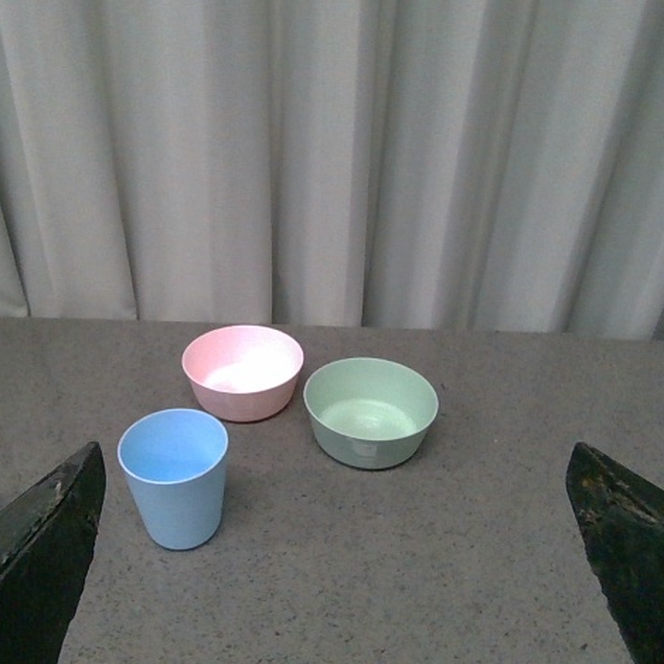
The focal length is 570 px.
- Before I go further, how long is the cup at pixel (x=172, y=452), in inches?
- It comes to about 4.0 inches.
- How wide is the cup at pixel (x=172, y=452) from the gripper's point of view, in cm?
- Around 6.5 centimeters across.
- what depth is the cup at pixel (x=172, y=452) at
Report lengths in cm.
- That's 44.4 centimeters.
